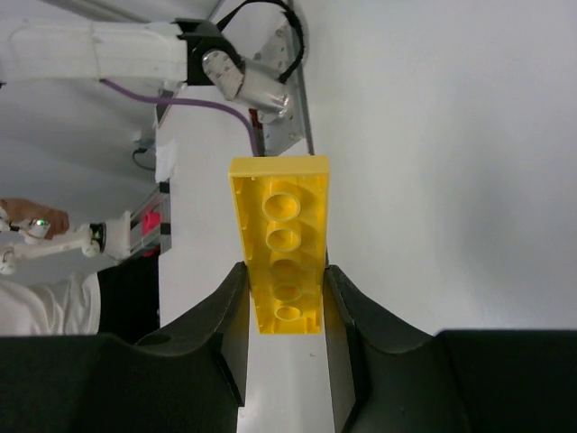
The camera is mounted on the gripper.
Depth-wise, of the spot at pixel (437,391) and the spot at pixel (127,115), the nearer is the spot at pixel (437,391).
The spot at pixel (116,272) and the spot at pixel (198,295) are 533 millimeters apart.
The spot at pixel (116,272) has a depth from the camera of 1105 millimeters.
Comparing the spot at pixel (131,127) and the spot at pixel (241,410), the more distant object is the spot at pixel (131,127).
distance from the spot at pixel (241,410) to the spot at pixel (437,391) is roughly 600 millimeters
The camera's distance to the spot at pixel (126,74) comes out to 415 millimeters.
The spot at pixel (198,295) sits 715 millimeters from the camera.
